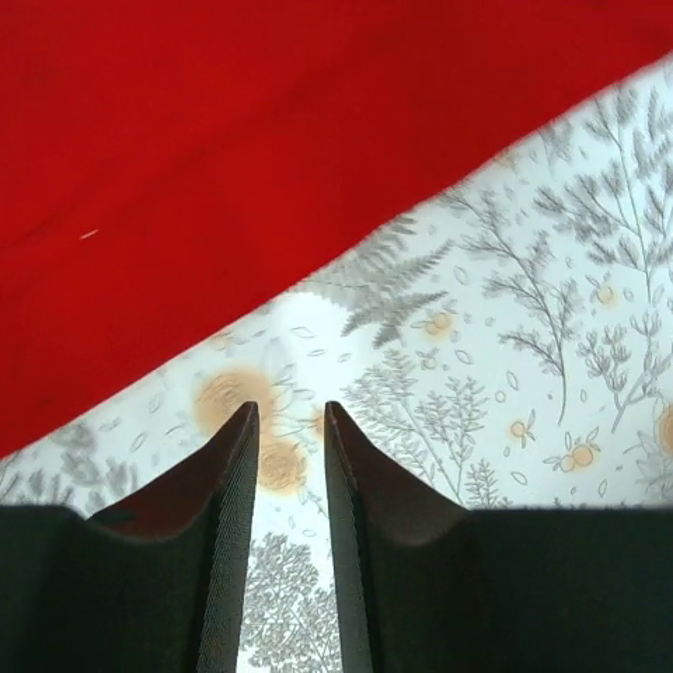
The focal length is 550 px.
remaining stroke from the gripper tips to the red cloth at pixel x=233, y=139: 17.7cm
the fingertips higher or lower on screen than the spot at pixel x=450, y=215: lower
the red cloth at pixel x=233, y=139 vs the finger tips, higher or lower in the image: higher
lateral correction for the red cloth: left
